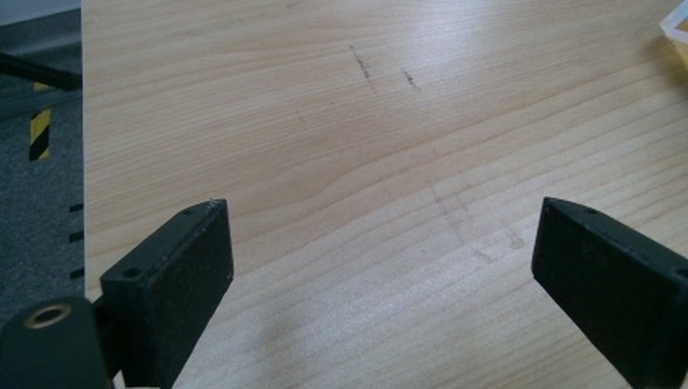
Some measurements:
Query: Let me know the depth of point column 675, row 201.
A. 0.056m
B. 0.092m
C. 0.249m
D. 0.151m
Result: D
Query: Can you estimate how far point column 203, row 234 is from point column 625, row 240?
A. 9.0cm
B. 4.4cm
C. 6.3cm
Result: A
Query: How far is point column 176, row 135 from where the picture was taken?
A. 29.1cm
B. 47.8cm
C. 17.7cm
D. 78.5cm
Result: C
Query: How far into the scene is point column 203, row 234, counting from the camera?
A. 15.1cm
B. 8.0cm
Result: B
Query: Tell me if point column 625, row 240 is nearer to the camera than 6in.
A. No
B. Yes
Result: B
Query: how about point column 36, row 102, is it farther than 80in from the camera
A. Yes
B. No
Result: B
